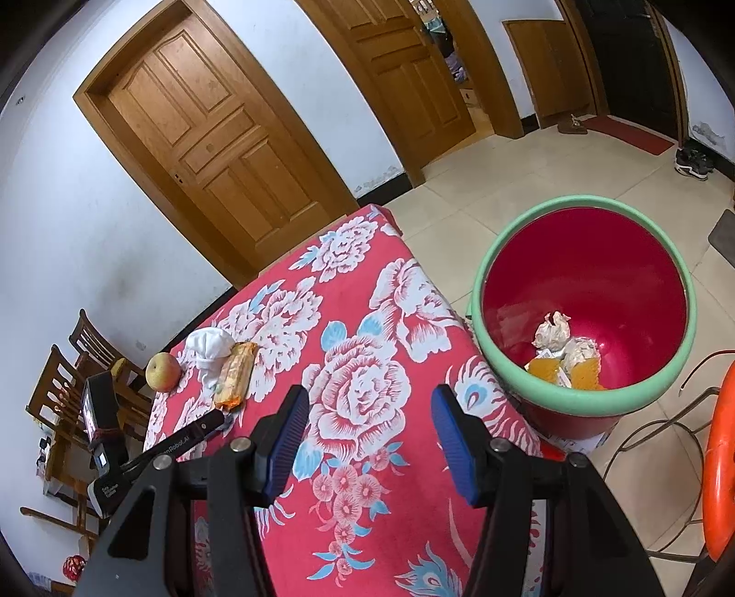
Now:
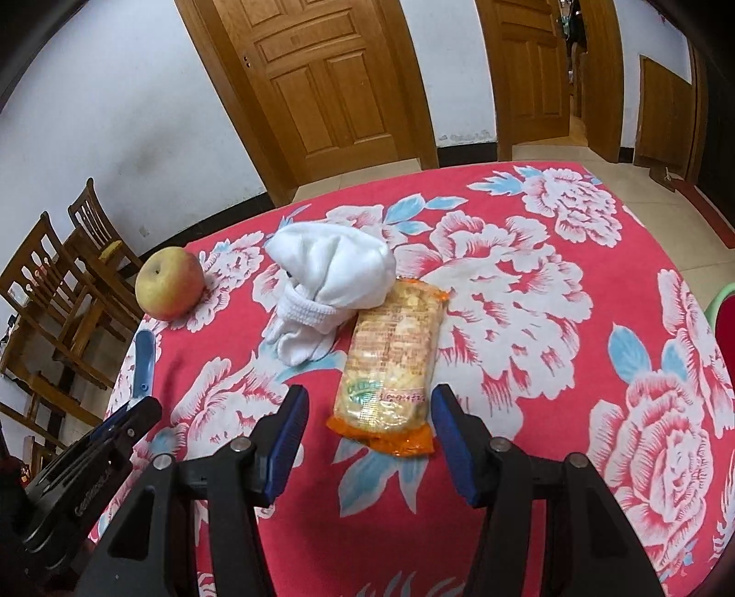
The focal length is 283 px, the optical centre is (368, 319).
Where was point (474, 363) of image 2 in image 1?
[263, 365]
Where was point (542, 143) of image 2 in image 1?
[451, 151]
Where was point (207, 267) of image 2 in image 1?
[182, 360]
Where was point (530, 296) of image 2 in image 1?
[291, 326]
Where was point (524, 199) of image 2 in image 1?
[313, 263]
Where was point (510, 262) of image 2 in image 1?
[287, 311]
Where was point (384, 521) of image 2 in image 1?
[233, 434]
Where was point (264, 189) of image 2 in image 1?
[230, 284]
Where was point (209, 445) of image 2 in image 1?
hidden
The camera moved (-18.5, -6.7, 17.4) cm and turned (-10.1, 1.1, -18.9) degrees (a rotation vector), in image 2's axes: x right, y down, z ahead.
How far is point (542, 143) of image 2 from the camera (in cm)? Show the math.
In image 1: (451, 151)
Lens distortion: too large to triangulate
Estimated depth ≈ 135.7 cm
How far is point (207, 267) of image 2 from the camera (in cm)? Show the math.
In image 1: (182, 360)
Lens distortion: too large to triangulate
Estimated depth ≈ 27.9 cm
